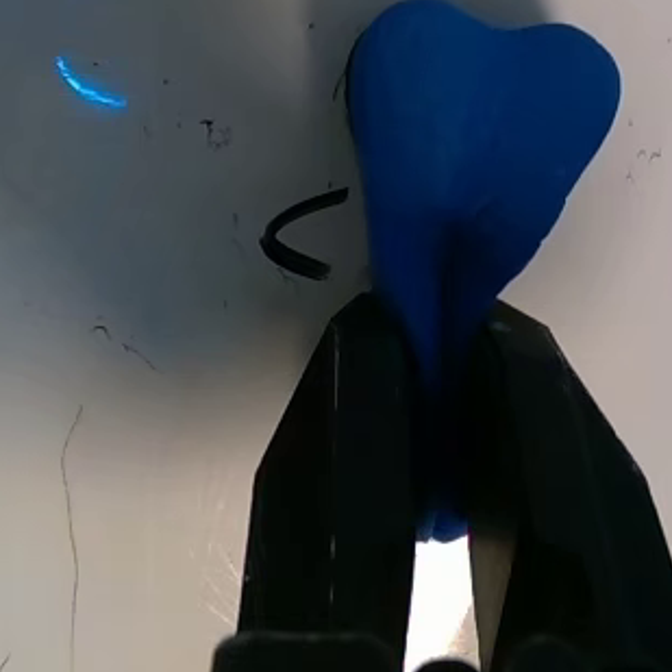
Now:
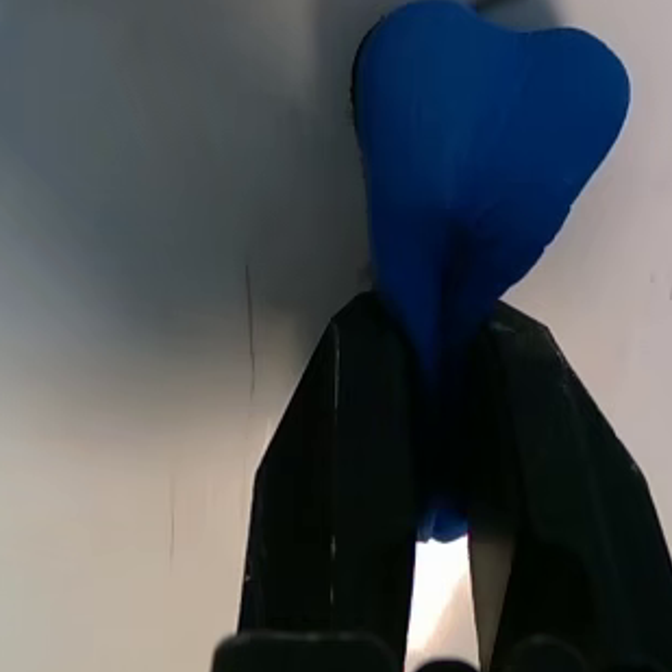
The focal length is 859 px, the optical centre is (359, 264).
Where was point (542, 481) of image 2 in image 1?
on the gripper
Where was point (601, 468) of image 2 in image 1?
on the gripper
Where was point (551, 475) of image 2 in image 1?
on the gripper
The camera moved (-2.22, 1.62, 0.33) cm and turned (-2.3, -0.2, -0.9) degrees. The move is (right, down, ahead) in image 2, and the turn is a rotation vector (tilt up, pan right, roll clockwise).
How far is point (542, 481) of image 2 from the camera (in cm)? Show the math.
Match in image 1: it moves with the camera, so can't triangulate
Estimated depth ≈ 8.1 cm
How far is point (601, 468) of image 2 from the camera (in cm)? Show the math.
Match in image 1: it moves with the camera, so can't triangulate
Estimated depth ≈ 8.3 cm
